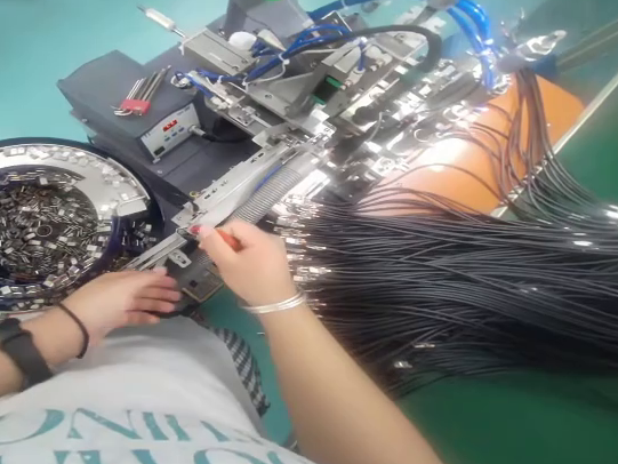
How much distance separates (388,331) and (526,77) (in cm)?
54.6

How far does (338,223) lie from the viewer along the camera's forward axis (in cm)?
50.2

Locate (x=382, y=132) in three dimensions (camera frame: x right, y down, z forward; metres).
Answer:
(0.101, -0.188, 0.528)

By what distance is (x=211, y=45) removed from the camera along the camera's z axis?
44.7cm

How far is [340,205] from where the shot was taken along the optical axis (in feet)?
1.68

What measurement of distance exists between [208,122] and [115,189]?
0.26 m

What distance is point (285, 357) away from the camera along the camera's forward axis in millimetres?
331

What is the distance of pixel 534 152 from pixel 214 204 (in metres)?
0.50

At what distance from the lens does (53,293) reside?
1.166 ft

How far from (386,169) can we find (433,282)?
0.598ft

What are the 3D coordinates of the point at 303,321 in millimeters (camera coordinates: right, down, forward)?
(-8, 102, 341)

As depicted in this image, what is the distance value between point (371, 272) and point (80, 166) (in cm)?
38.8

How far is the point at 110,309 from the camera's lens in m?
0.28

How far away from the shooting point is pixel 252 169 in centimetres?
46.9

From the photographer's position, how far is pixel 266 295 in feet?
1.12

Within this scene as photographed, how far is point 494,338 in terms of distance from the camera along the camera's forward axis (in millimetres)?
495

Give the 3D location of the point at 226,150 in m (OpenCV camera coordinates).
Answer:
(-0.143, -0.192, 0.606)
